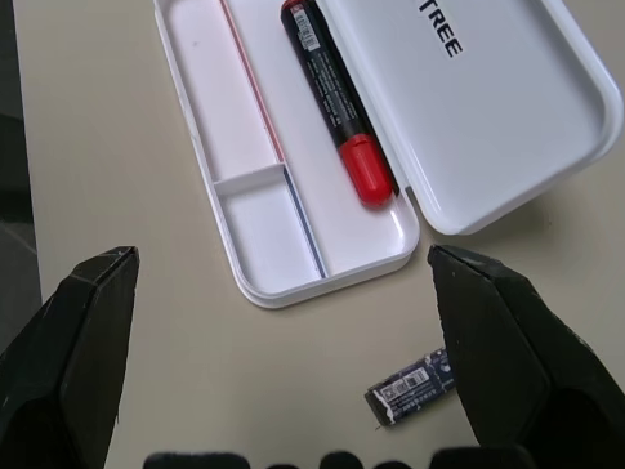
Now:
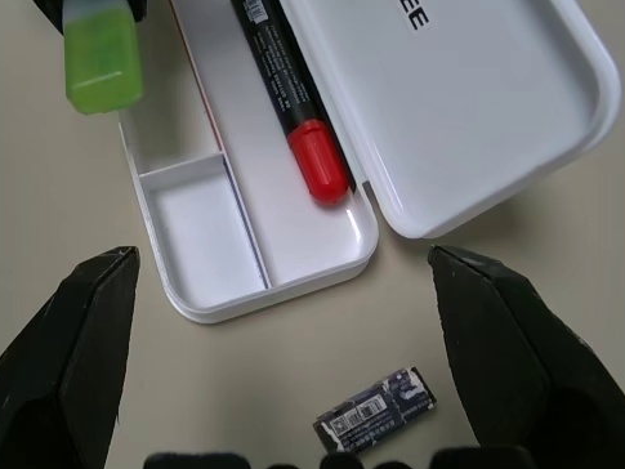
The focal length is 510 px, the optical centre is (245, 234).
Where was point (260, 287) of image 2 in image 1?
[317, 277]
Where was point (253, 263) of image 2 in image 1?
[310, 257]
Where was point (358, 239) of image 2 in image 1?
[401, 236]
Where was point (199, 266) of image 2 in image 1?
[264, 259]
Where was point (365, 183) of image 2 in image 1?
[407, 188]
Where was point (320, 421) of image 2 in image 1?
[371, 390]
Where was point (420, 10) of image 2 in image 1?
[455, 41]
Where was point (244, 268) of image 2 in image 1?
[302, 261]
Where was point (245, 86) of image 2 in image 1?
[300, 105]
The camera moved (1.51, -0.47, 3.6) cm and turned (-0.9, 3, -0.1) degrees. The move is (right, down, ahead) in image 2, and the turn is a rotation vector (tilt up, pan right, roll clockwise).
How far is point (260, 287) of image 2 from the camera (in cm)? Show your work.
Match in image 1: (317, 277)
Lens distortion: small
Corrected for the turn = (317, 277) rotated by (0.9, -3, 0.1) degrees = (290, 269)
Shift in x = 290 - 260 = 30 px
Pixels from centre = 290 - 245 = 45 px
Depth = (focal length * move right - pixels from centre * move ahead) / shift = (510 * 1.51 - 45 * 3.6) / 30 = (770.1 - 162) / 30 = 608.1 / 30 = 20.3 cm
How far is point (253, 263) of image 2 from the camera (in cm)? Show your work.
Match in image 1: (310, 257)
Lens distortion: small
Corrected for the turn = (310, 257) rotated by (0.9, -3, 0.1) degrees = (283, 249)
Shift in x = 283 - 253 = 30 px
Pixels from centre = 283 - 245 = 38 px
Depth = (focal length * move right - pixels from centre * move ahead) / shift = (510 * 1.51 - 38 * 3.6) / 30 = (770.1 - 136.8) / 30 = 633.3 / 30 = 21.1 cm
